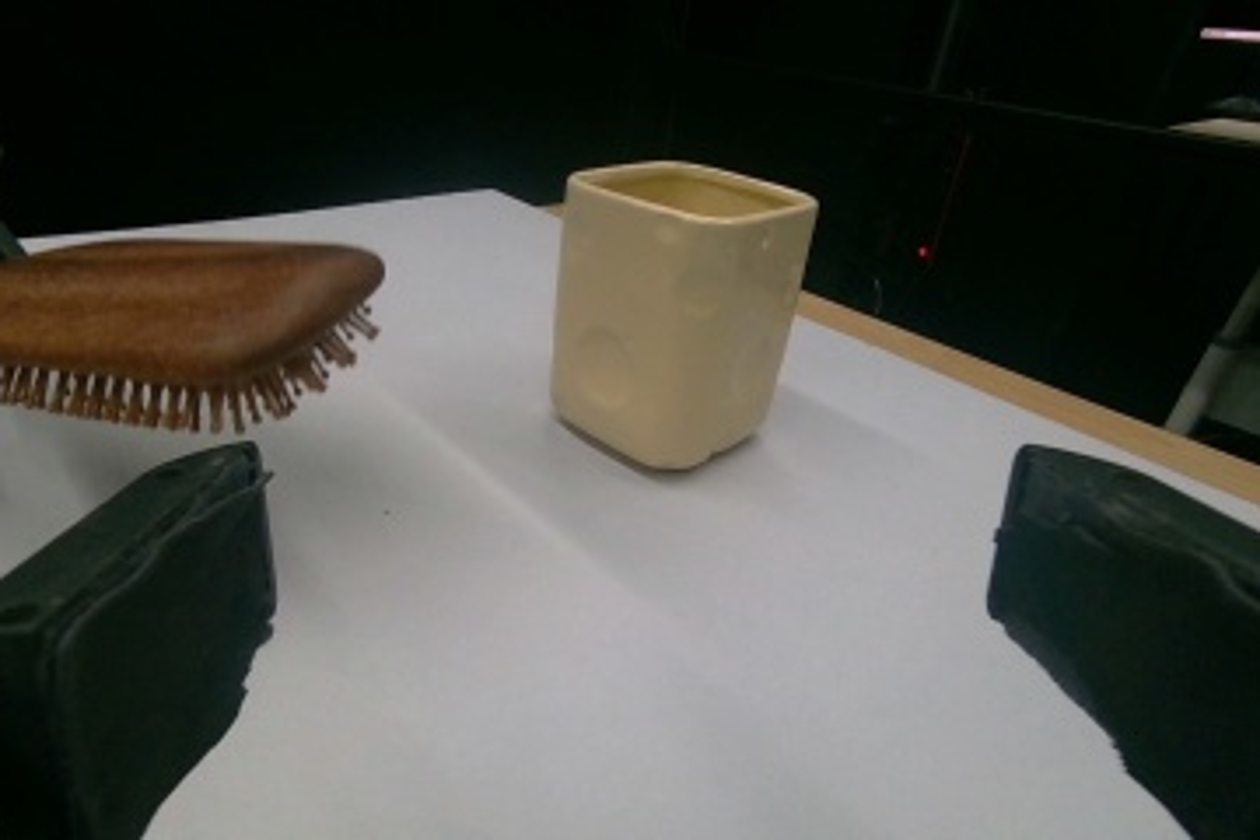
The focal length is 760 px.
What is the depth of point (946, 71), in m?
1.785
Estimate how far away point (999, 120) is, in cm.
100.1
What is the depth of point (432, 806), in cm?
18.4
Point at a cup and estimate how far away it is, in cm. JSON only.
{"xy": [684, 253], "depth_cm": 26.5}
